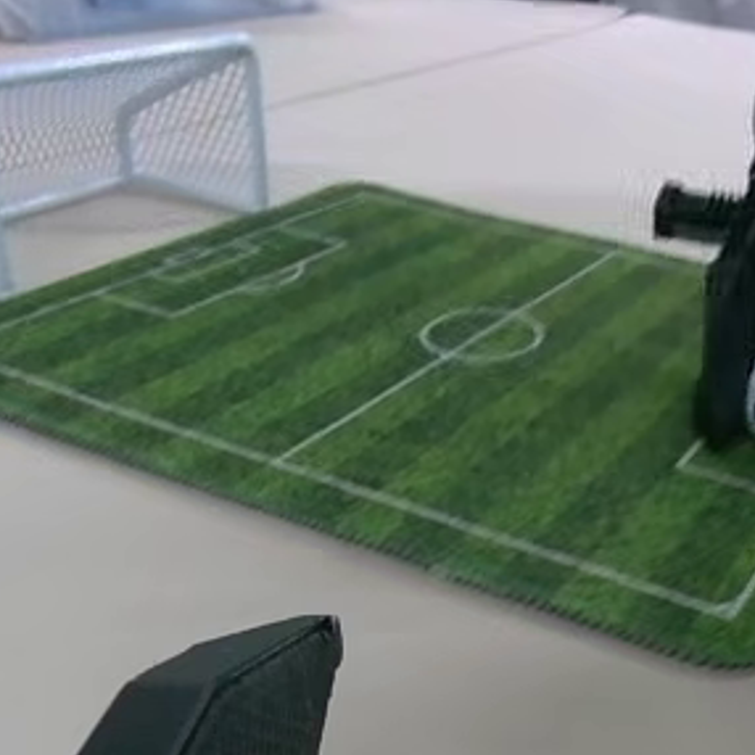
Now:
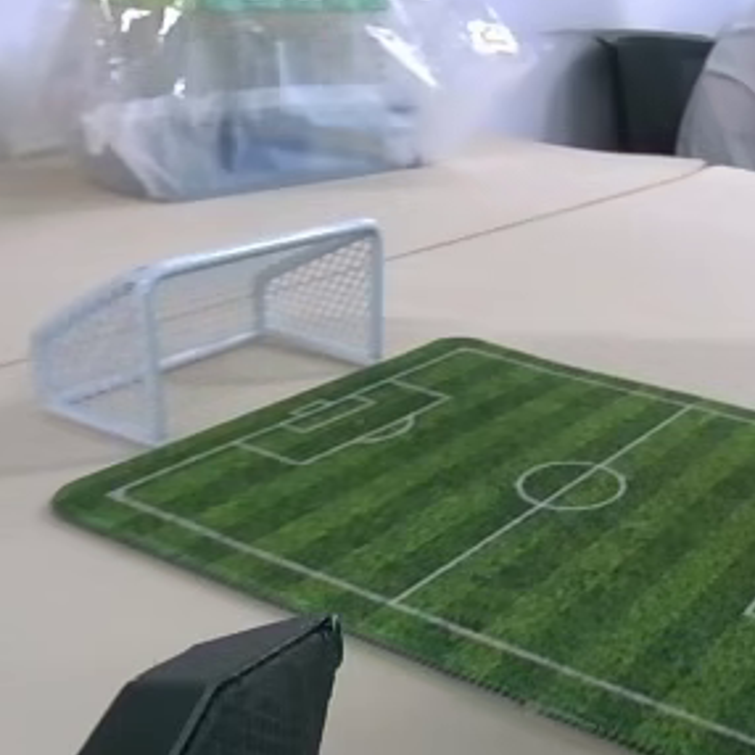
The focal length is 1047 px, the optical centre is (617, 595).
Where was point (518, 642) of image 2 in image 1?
[423, 501]
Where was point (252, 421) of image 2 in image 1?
[114, 270]
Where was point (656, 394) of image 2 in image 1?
[575, 241]
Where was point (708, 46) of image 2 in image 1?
out of view
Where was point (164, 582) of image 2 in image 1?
[10, 445]
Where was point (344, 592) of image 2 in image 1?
[220, 452]
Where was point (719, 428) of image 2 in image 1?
[645, 276]
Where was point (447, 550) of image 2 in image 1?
[341, 404]
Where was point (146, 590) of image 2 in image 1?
out of view
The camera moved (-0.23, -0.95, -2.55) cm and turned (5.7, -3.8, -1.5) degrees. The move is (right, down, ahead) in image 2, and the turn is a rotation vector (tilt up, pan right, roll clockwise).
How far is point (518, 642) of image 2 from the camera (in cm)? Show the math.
In image 1: (423, 501)
Lens distortion: small
Corrected for the turn = (423, 501) rotated by (-5.7, 3.8, 1.5) degrees = (496, 602)
Shift in y = 602 − 642 = -40 px
Pixels from centre = 602 − 595 = 7 px
Depth = (focal length × move down − pixels from centre × move ahead) ÷ shift = (1047 × (-0.95) − 7 × (-2.55)) ÷ (-40) = (-994.65 − (-17.85)) ÷ (-40) = -976.8 ÷ (-40) = 24.4 cm
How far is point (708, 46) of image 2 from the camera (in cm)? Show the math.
In image 1: out of view, so can't triangulate
Depth ≈ 110.9 cm
